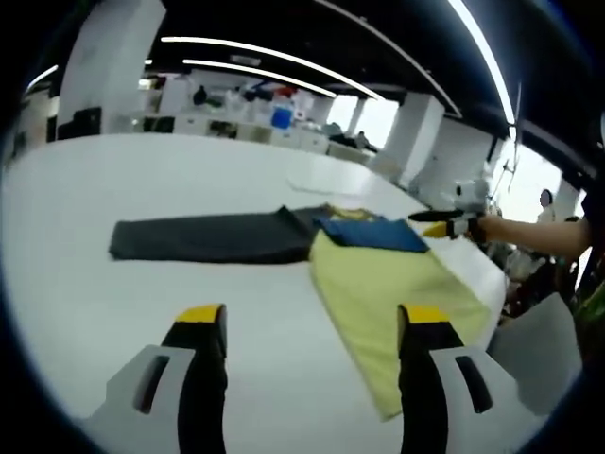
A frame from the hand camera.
Between the shirt at (392, 285) and the blue sleeve at (371, 234), the one that comes first in depth is the shirt.
Between the spot at (378, 224) and the spot at (372, 357), the one that comes first in depth is the spot at (372, 357).
Between the spot at (385, 166) and the spot at (422, 279), the one that comes first in depth is the spot at (422, 279).
Between the spot at (373, 269) and the spot at (238, 308), the one that comes first in depth is the spot at (238, 308).
The spot at (264, 226) sits 13.4 inches from the camera.
